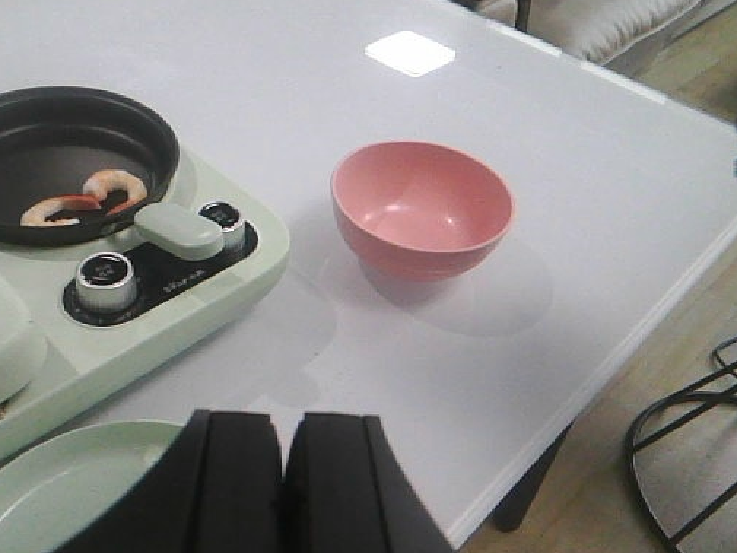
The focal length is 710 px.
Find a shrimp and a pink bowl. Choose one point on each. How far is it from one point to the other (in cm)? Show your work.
Shrimp: at (102, 181), depth: about 49.2 cm
Pink bowl: at (423, 210), depth: about 57.9 cm
Difference across the image: about 23.7 cm
Depth difference = 57.9 - 49.2 = 8.7 cm
Distance = sqrt(difference across the image^2 + depth difference^2) = sqrt(23.7^2 + 8.7^2) = 25.2 cm
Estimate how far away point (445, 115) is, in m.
0.721
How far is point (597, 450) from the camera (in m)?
1.441
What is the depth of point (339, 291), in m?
0.532
